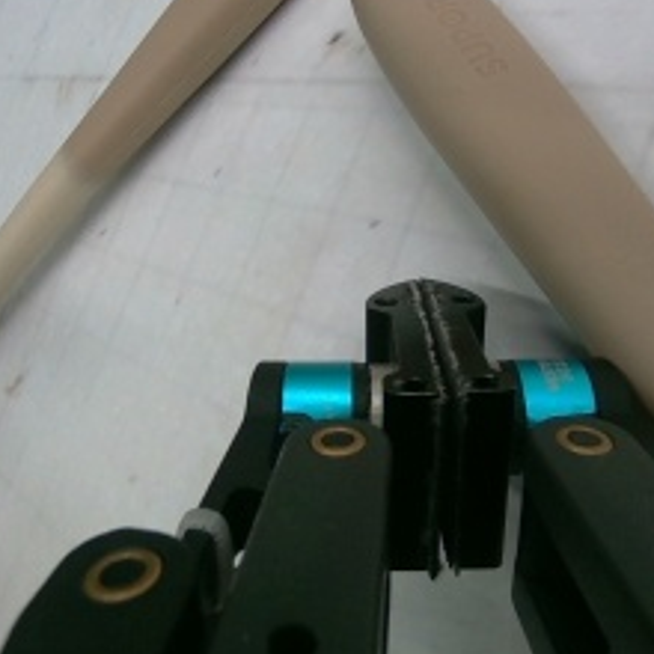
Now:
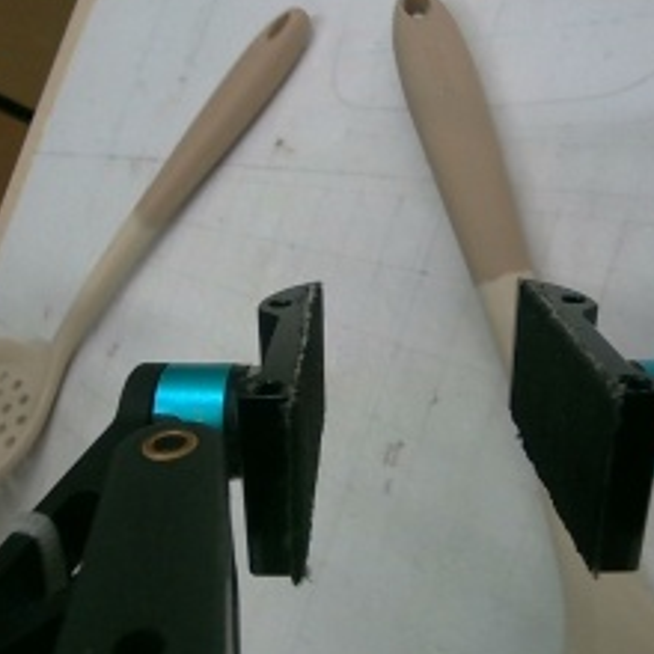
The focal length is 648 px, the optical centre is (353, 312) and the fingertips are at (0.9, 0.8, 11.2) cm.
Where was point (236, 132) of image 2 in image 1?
[249, 26]
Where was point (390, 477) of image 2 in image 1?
out of view
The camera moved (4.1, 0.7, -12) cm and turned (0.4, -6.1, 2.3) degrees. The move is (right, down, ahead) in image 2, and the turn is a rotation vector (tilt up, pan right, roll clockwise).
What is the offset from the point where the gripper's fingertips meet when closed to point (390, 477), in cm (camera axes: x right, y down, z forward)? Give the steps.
In image 1: out of view, so can't triangulate
Depth ≈ 19.1 cm
Right of the camera = (x − centre x) × depth / focal length = (390 − 353) × 19.1 / 648 = 1.1 cm
Down from the camera = (y − centre y) × depth / focal length = (477 − 312) × 19.1 / 648 = 4.9 cm
From the fingertips = (right, down, depth) − fingertips = (1.1, 4.9, 19.1) − (0.9, 0.8, 11.2) = (0.2, 4.1, 7.9) cm
Between the fingers? no
